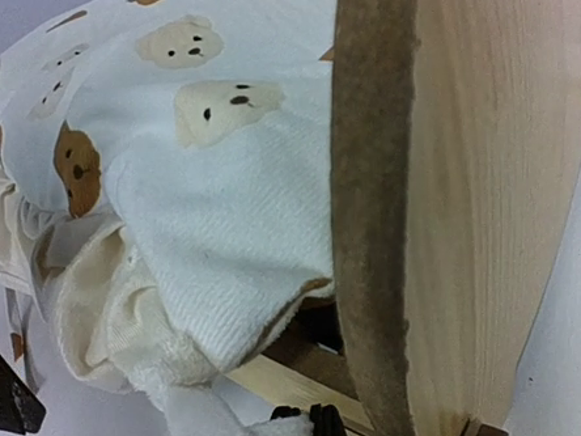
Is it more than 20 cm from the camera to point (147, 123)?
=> nope
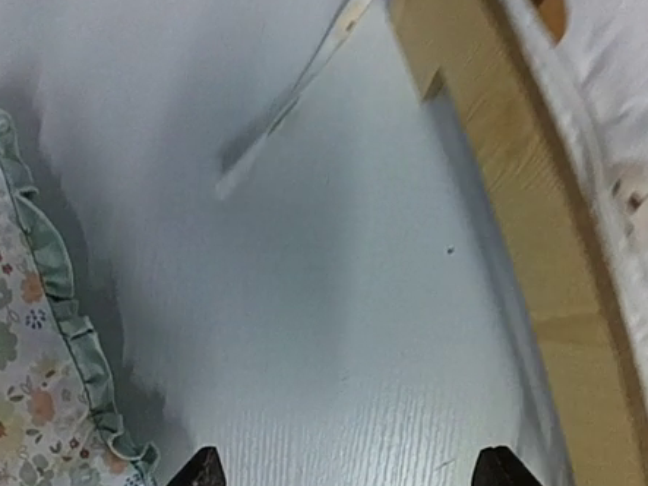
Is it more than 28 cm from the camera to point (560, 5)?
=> nope
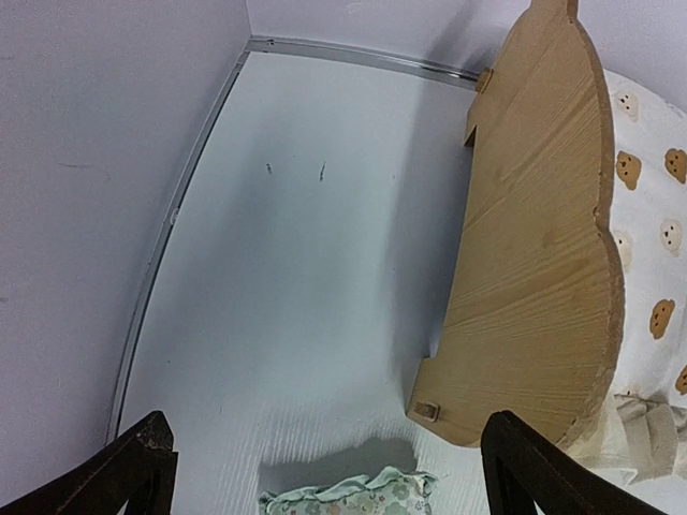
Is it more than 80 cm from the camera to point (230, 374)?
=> nope
